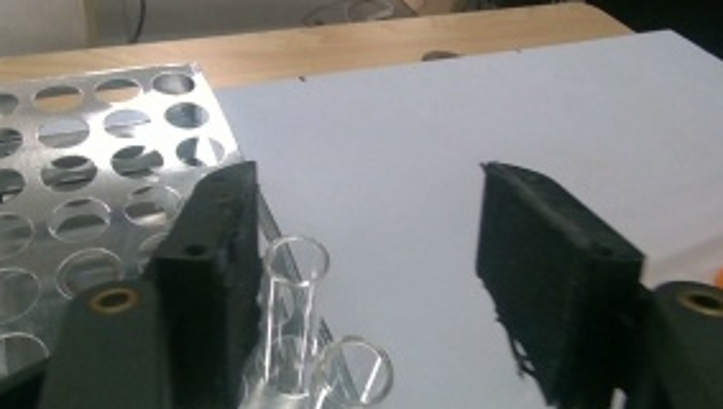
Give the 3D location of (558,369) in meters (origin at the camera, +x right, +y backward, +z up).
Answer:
(0.027, -0.080, -0.023)

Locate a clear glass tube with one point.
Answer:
(292, 302)

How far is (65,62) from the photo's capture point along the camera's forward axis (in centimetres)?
38.4

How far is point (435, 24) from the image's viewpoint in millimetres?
532

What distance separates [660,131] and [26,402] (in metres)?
0.452

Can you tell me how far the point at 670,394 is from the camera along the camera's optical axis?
0.211ft

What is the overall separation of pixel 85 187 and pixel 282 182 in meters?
0.136

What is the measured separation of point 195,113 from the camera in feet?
0.742

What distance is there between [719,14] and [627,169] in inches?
36.66

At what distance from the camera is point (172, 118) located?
0.220 m

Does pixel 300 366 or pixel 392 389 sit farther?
pixel 392 389

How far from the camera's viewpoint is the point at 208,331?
76mm

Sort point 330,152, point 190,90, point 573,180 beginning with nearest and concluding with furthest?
1. point 190,90
2. point 330,152
3. point 573,180

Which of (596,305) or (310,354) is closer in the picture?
(596,305)

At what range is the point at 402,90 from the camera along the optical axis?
0.401 metres

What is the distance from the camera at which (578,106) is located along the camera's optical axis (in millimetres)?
431

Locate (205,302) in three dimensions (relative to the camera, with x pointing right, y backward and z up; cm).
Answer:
(-2.2, -7.5, -1.4)

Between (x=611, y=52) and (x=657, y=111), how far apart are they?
0.291 feet
